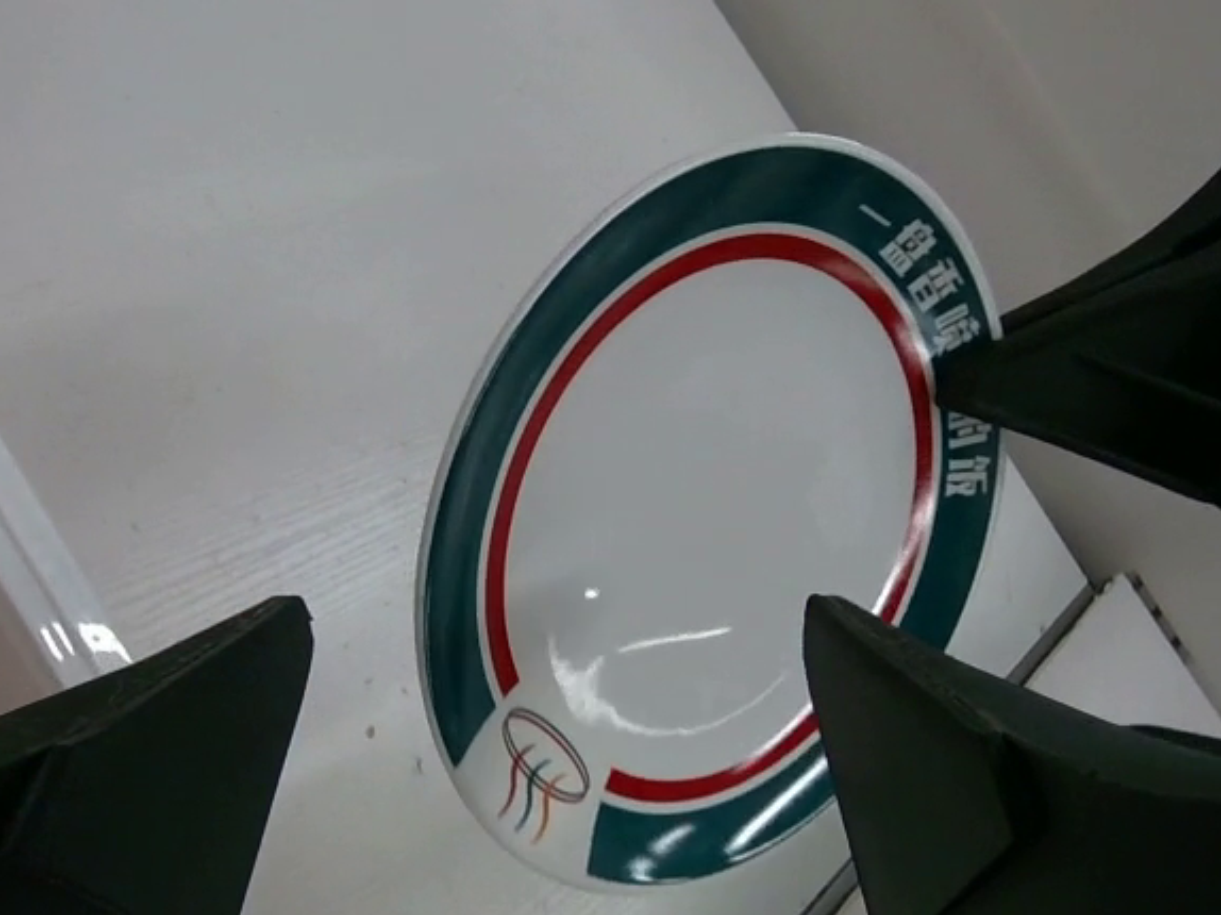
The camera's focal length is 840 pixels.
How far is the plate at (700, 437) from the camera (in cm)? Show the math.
Physical span ≈ 17.2 cm
Edges: (479, 817), (937, 201)
Apparent span = √((937 - 479)² + (817 - 201)²) = 768 px
Depth = focal length × physical span / apparent span = 840 × 17.2 / 768 = 18.8 cm
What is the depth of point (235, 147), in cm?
44.5
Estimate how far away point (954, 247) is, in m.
0.202
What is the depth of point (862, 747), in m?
0.119
